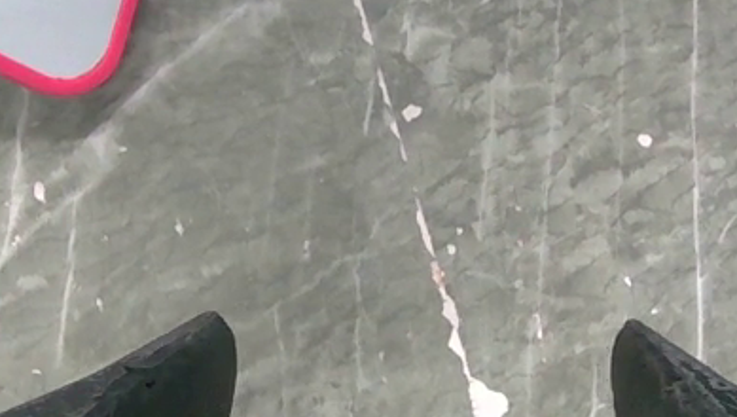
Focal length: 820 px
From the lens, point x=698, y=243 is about 36.1 cm away.
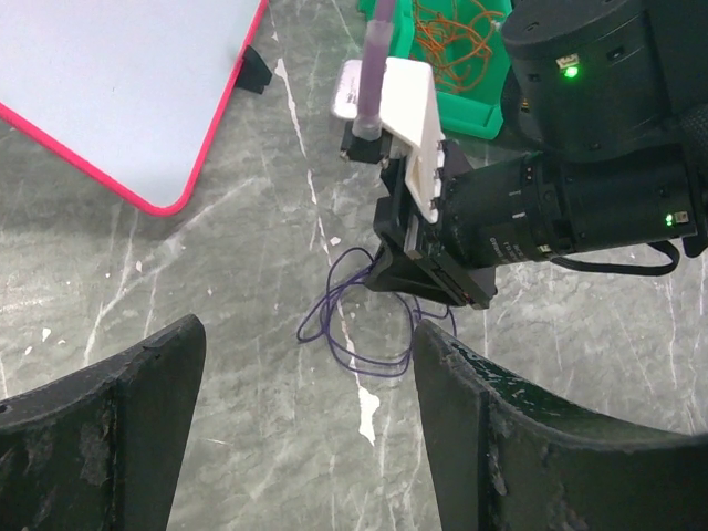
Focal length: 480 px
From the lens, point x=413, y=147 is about 21.9 cm away.
